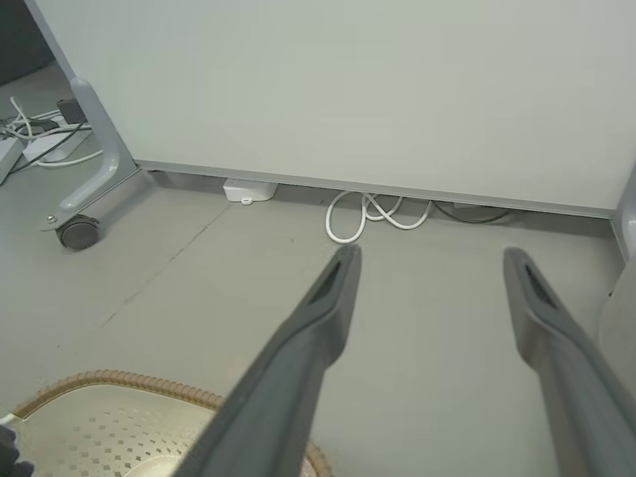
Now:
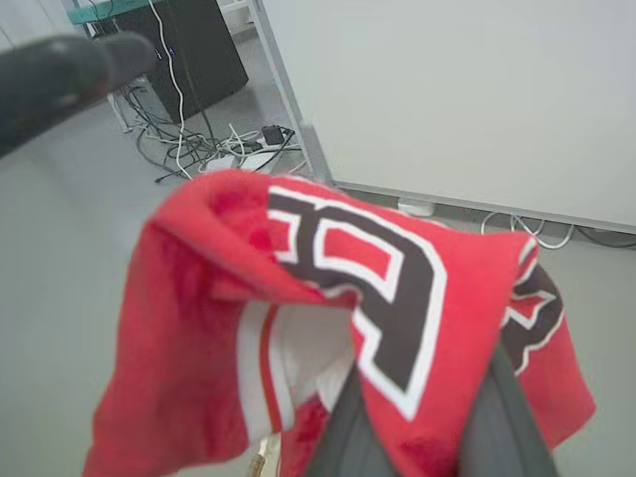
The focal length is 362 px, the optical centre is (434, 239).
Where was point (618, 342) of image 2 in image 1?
[473, 328]
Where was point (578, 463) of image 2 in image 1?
out of view
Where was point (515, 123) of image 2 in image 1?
[340, 73]
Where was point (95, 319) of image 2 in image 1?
out of view
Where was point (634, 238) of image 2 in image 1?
[495, 212]
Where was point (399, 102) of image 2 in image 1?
[192, 47]
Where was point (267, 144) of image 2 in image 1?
[66, 123]
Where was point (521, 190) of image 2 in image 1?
[362, 160]
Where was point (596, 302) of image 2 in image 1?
[451, 285]
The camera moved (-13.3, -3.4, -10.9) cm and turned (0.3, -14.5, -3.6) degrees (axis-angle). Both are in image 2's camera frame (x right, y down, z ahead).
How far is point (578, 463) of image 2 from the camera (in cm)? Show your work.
In image 1: out of view, so can't triangulate
Depth by eye ≈ 48.4 cm
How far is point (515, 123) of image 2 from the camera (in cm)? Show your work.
In image 1: (340, 73)
Lens distortion: small
Without the rotation = (340, 73) rotated by (-0.3, 14.5, 3.6) degrees = (444, 77)
Shift in x = 444 - 515 = -71 px
Pixels from centre = 444 - 434 = 10 px
Depth = (focal length · move right - pixels from centre · move ahead) / shift = (362 · (-13.3) - 10 · (-10.9)) / (-71) = (-4814.6 - (-109)) / (-71) = -4705.6 / (-71) = 66.3 cm
